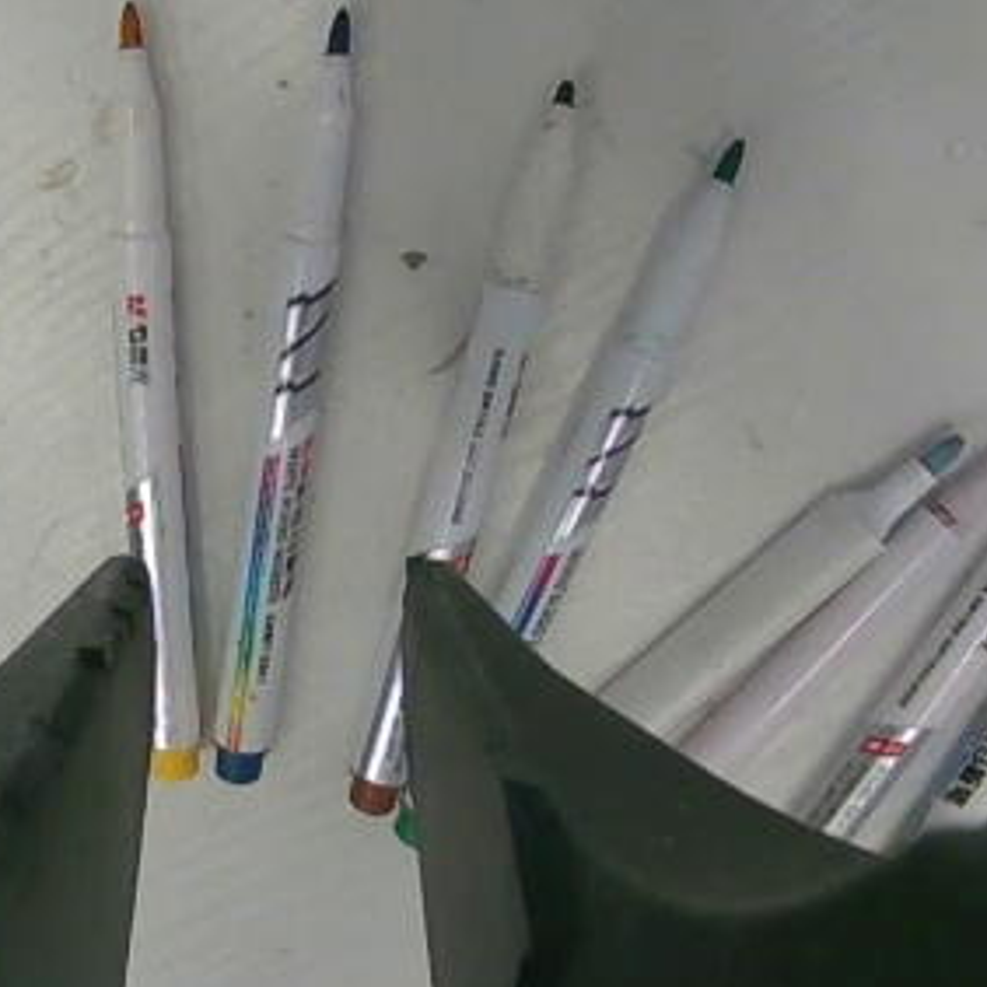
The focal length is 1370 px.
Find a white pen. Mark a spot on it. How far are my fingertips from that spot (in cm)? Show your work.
Where the fingertips would meet: at (279, 588), depth ~ 14.9 cm
White pen: at (253, 694), depth ~ 24.5 cm
Ahead = object depth - fingertip depth = 24.5 - 14.9 = 9.6 cm
Right of the fingertips ~ -0.6 cm
Down from the fingertips ~ 3.1 cm
Total distance = sqrt(ahead**2 + right**2 + down**2) = sqrt(9.6**2 + (-0.6)**2 + 3.1**2) = 10.1 cm
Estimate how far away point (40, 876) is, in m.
0.079
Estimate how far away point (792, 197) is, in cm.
21.7
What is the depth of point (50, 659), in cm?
11.1
